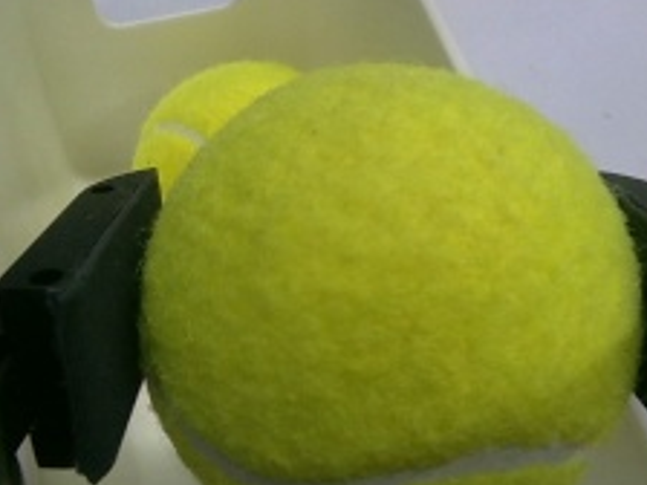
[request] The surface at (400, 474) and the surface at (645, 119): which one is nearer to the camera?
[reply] The nearer one is the surface at (400, 474).
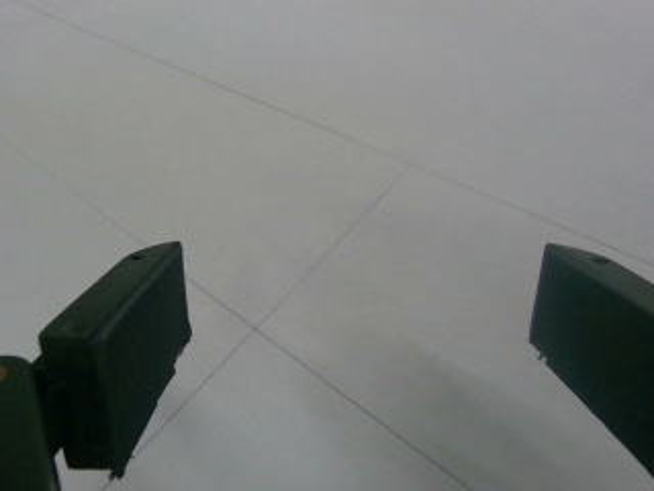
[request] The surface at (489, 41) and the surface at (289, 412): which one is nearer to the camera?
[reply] The nearer one is the surface at (289, 412).
